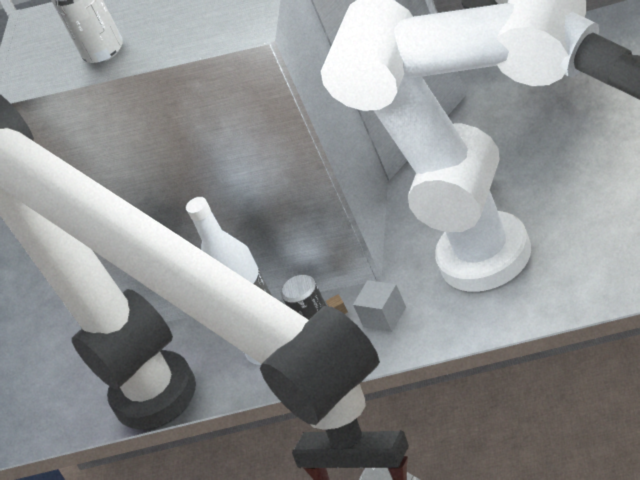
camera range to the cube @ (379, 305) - 9.9 ft.
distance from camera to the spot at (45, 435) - 10.3 ft.
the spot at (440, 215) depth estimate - 9.7 ft.
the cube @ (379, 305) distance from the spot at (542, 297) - 0.8 ft.
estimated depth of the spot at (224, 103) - 9.5 ft.
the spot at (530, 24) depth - 9.1 ft.
